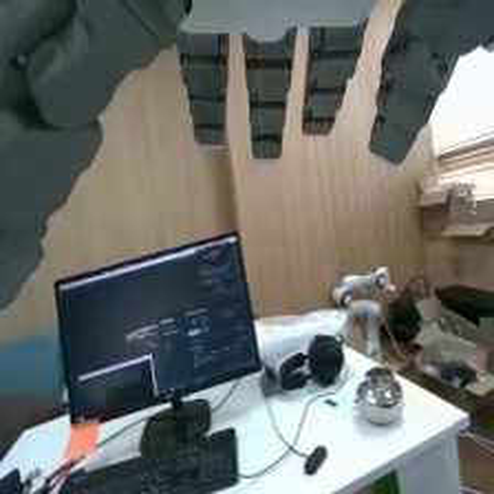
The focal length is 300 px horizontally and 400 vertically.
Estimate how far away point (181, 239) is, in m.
2.54
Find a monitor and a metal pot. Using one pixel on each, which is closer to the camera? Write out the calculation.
Monitor: pixel (135, 336), depth ≈ 86.1 cm
Metal pot: pixel (380, 398), depth ≈ 73.8 cm
Depths: 73.8 < 86.1
Closer to the camera: metal pot
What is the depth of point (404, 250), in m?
3.23
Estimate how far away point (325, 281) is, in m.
2.77
